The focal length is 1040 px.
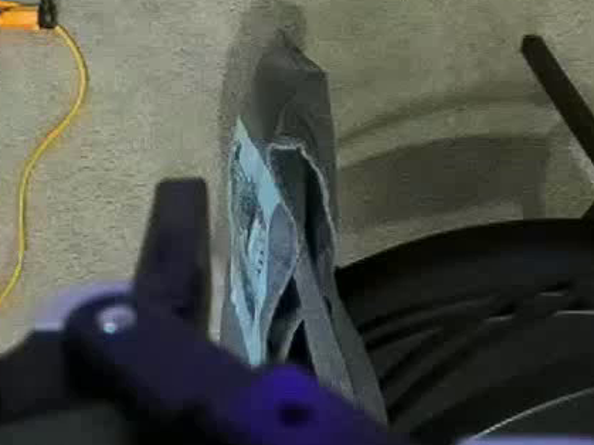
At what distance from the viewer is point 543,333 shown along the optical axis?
83.8 centimetres

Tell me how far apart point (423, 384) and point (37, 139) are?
91.5 cm

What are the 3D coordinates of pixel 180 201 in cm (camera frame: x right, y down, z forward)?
(-1.7, -0.3, 15.4)

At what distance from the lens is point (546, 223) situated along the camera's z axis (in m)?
1.195

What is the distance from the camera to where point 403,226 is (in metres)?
1.692

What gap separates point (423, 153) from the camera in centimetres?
163.4

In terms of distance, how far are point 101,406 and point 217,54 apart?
1435mm

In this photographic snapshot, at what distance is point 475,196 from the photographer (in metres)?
1.680

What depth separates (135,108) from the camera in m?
1.543

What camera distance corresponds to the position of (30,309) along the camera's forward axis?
1677 mm

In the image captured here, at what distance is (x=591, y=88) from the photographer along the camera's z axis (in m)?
1.615

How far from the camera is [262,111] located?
104.9cm

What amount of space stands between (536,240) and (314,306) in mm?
435

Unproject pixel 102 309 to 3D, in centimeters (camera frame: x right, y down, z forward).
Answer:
(-2.2, 1.0, 12.1)

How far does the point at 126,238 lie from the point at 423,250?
2.007 ft

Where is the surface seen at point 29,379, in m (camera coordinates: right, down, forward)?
(-0.030, 0.017, 0.118)
